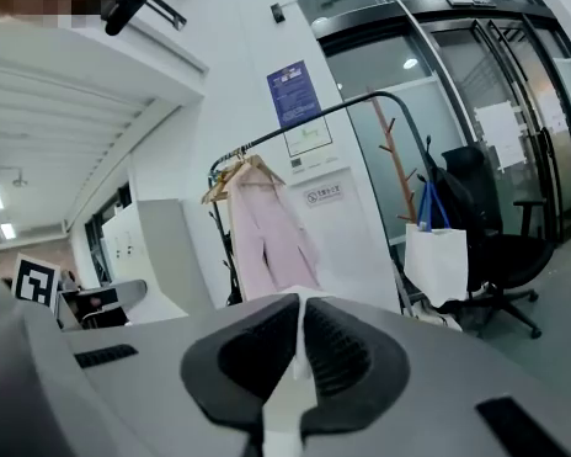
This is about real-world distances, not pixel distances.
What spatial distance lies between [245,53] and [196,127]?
76.4cm

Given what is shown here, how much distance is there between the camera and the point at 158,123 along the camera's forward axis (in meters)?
1.57

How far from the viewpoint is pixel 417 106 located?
1.09m

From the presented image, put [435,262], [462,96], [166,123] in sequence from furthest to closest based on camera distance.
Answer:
1. [166,123]
2. [462,96]
3. [435,262]

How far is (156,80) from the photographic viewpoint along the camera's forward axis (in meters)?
0.98

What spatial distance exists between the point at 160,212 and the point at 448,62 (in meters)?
2.78

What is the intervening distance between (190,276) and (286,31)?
7.159 feet

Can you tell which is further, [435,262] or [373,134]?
[373,134]

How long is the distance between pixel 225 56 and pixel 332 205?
5.229ft

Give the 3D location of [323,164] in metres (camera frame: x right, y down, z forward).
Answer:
(0.236, -0.403, 1.111)

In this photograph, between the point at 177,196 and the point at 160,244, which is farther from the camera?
the point at 177,196

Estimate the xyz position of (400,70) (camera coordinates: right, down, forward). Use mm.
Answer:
(996, -1359, 1096)

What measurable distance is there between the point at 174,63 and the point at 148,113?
0.75 metres

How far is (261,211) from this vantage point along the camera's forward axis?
0.77 metres

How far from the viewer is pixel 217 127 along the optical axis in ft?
4.42

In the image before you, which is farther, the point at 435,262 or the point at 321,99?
the point at 321,99

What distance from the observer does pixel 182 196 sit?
1.61 meters

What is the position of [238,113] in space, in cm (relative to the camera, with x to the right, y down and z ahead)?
(-38.3, -86.9, 125.8)

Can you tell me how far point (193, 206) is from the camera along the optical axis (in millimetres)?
1573

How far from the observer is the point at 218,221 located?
100.7cm

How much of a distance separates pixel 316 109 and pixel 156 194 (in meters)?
1.77

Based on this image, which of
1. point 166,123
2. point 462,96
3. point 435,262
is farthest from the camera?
point 166,123

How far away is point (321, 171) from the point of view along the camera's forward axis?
1.12 m
